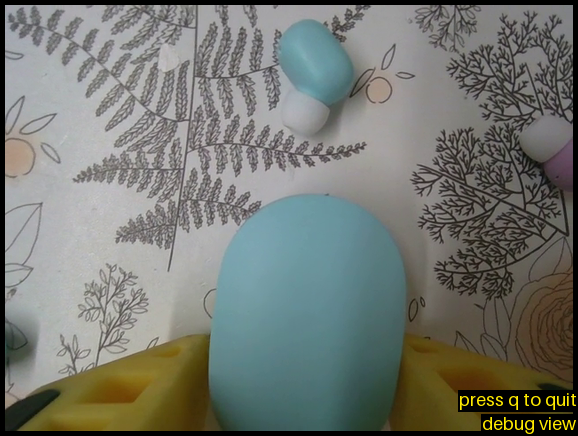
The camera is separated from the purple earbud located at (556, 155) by 8.9 centimetres.
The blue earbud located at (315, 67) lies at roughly 8.4 centimetres from the camera.
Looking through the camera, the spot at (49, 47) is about 9.1 centimetres away.
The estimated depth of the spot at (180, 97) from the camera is 9.3 centimetres.
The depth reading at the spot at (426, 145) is 9.6 centimetres.
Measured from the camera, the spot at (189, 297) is 9.4 centimetres away.
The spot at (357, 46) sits 9.5 centimetres from the camera.
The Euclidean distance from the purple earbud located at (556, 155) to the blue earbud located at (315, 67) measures 6.6 centimetres.
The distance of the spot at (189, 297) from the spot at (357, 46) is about 8.3 centimetres.
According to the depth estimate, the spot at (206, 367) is 8.7 centimetres from the camera.
